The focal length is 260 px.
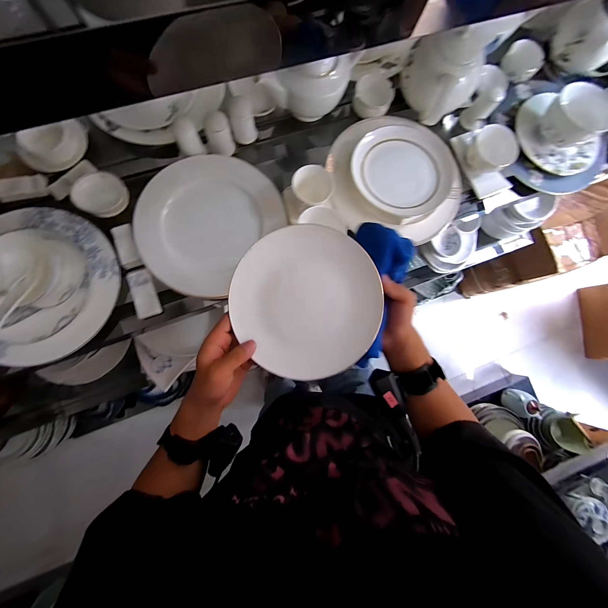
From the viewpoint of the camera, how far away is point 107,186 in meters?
0.450

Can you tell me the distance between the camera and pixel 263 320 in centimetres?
33.0

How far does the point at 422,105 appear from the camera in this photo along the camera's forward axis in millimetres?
526

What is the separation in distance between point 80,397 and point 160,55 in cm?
112.6

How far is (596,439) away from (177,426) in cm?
187.6

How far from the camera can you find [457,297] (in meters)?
1.521

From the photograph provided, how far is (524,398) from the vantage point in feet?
4.110

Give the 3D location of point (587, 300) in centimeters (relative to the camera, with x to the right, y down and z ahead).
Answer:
(166.5, -2.3, 154.4)

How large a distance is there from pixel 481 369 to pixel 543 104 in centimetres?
140.6

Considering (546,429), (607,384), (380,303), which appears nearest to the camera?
(380,303)

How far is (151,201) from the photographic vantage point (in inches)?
17.63

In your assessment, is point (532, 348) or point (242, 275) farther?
point (532, 348)

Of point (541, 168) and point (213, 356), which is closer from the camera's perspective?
point (213, 356)

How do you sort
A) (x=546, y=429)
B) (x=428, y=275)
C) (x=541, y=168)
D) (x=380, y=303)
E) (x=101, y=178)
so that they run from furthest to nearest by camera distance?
1. (x=546, y=429)
2. (x=428, y=275)
3. (x=541, y=168)
4. (x=101, y=178)
5. (x=380, y=303)

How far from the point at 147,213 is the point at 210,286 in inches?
6.22

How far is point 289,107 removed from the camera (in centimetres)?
49.3

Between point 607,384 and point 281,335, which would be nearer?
point 281,335

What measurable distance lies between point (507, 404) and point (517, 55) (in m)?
1.387

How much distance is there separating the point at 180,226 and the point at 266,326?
272 millimetres

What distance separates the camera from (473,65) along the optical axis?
18.98 inches

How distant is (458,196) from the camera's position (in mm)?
522

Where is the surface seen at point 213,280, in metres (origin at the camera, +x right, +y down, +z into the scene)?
(-0.166, -0.042, 0.480)

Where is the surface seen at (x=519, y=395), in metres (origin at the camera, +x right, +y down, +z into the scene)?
(1.035, 0.442, 1.262)
